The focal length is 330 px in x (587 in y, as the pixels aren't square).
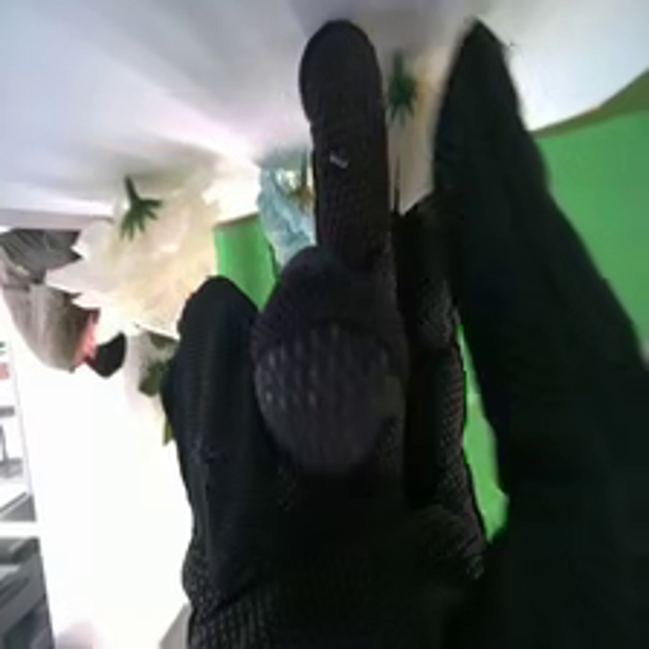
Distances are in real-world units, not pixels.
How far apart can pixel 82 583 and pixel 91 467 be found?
585 millimetres

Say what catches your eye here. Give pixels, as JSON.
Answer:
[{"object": "light blue blossom", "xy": [285, 210]}]

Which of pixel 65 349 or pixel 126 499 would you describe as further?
pixel 126 499

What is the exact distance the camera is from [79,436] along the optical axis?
258.6cm

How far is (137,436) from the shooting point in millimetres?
2636

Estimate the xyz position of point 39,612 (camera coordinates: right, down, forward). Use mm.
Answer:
(-2607, 1477, 2941)

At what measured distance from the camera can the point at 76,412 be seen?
257.2cm

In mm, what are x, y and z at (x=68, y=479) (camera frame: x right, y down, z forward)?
(-2100, 716, 2623)

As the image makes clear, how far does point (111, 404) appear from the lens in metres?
2.58

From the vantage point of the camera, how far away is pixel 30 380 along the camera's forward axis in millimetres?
2576

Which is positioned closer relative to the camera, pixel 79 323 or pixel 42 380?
pixel 79 323

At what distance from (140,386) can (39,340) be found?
89.7 cm

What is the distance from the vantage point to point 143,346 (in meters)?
2.63

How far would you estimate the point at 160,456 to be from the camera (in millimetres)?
2712

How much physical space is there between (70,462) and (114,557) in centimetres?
55.5

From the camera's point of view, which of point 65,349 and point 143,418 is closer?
point 65,349

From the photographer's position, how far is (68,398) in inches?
101.03

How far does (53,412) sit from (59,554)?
27.21 inches
